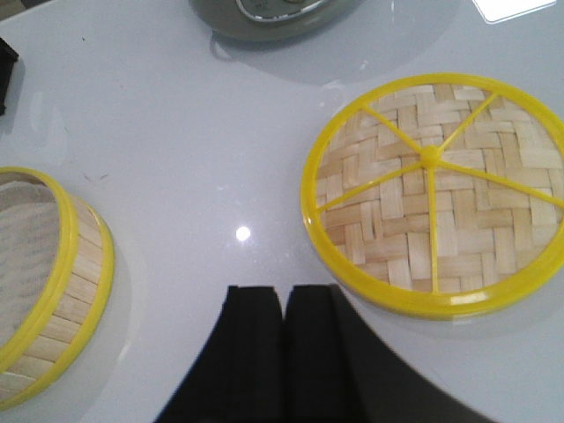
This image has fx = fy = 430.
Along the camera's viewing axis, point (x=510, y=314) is 31.3 cm out.
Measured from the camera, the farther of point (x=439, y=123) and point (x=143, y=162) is point (x=143, y=162).
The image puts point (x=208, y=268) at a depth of 39.7 cm.
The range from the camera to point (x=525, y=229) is 31.3 cm.
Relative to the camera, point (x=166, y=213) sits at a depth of 44.0 cm.
